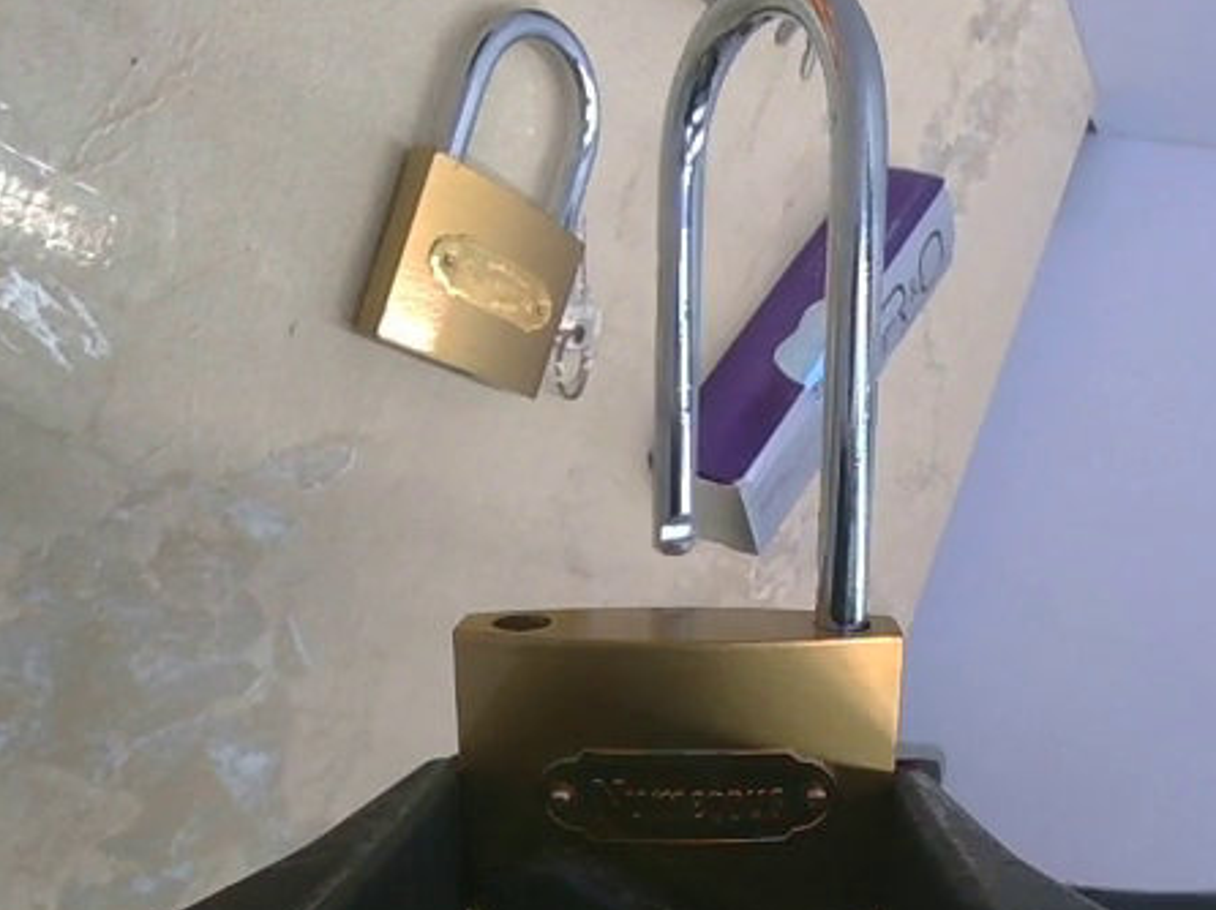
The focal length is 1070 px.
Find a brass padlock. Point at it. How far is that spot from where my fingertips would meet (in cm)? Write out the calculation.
Where the fingertips would meet: pixel (675, 783), depth ≈ 14.8 cm
Brass padlock: pixel (478, 265), depth ≈ 28.8 cm
Ahead = object depth - fingertip depth = 28.8 - 14.8 = 14.0 cm
Right of the fingertips ≈ -6.2 cm
Down from the fingertips ≈ -11.8 cm
Distance = sqrt(ahead^2 + right^2 + down^2) = sqrt(14.0^2 + (-6.2)^2 + (-11.8)^2) = 19.3 cm
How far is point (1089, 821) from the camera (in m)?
0.75
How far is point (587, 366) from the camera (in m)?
0.36
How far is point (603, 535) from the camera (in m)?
0.41
